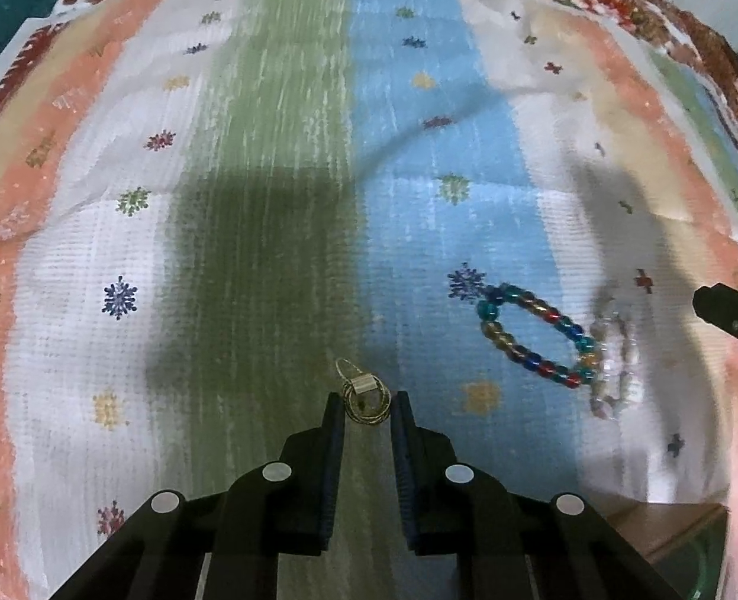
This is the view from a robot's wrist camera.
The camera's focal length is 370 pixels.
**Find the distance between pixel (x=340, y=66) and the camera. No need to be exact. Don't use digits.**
twenty-four centimetres

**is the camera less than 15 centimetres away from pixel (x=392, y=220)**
nope

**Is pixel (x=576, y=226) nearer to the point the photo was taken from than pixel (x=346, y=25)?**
yep

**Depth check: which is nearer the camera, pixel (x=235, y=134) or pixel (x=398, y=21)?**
pixel (x=235, y=134)

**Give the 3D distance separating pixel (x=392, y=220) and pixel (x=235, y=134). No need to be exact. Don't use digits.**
twelve centimetres

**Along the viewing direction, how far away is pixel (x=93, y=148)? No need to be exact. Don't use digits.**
nineteen centimetres

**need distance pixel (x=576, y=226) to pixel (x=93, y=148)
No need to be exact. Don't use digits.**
thirty-four centimetres

